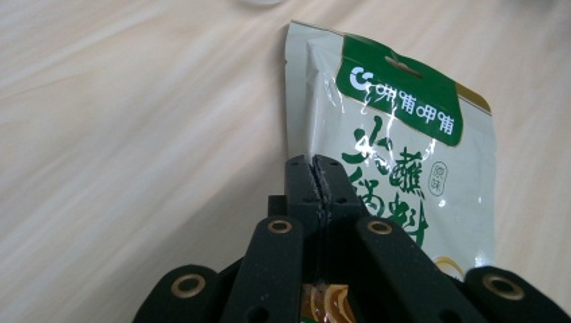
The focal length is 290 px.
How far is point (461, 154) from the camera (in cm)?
14.6
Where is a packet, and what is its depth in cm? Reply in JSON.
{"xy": [383, 116], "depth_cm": 13.2}
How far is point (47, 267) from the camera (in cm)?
10.2
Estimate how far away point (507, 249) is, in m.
0.149
